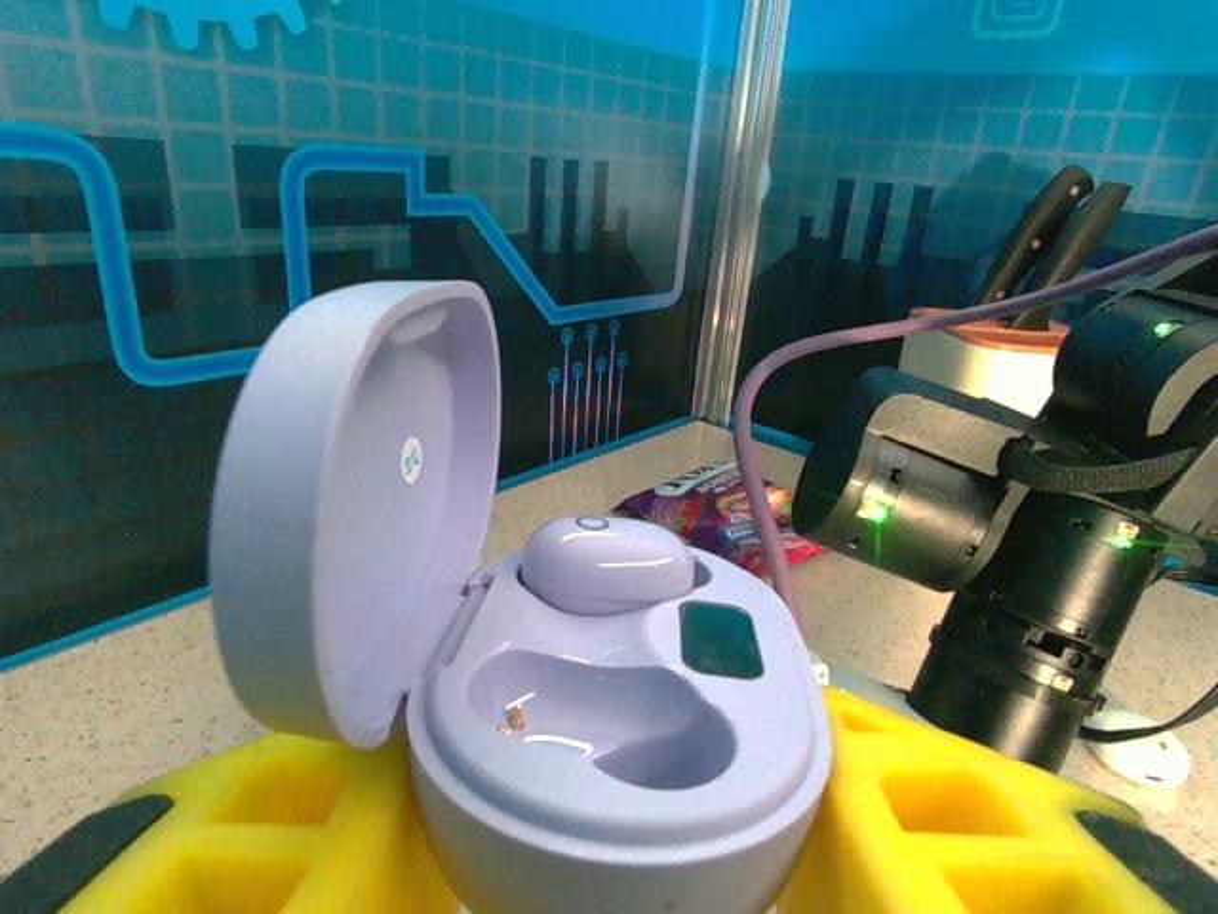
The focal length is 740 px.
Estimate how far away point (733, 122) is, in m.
0.847
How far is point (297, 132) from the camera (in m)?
0.498
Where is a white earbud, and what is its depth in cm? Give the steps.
Pixel: (594, 566)
Endpoints: (522, 565), (693, 565)
Apparent size = 693 - 522 = 171 px
Actual size ≈ 2.0 cm
Depth = focal length * actual size / apparent size = 740 * 2.0 / 171 = 8.7 cm
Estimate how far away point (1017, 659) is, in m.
0.261
